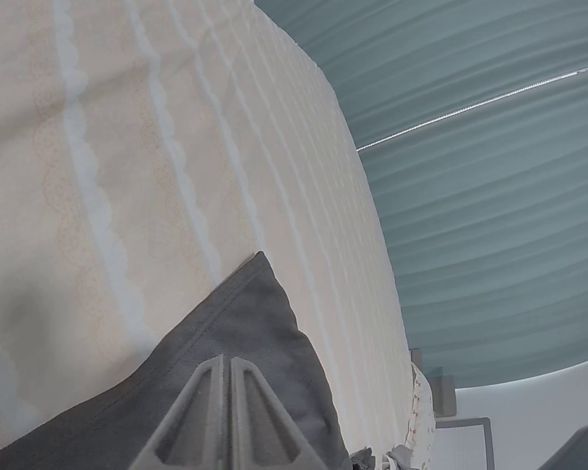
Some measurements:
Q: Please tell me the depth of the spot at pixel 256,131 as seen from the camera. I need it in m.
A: It's roughly 0.319 metres from the lens.
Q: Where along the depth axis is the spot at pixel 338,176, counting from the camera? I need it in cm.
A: Approximately 67.5 centimetres.
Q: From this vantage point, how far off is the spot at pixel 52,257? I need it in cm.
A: About 9.0 centimetres from the camera.
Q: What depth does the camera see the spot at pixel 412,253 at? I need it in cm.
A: Roughly 153.4 centimetres from the viewpoint.
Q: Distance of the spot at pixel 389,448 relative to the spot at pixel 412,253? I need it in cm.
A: Estimated: 108.1 centimetres.
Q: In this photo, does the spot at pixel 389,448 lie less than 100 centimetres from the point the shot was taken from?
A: yes
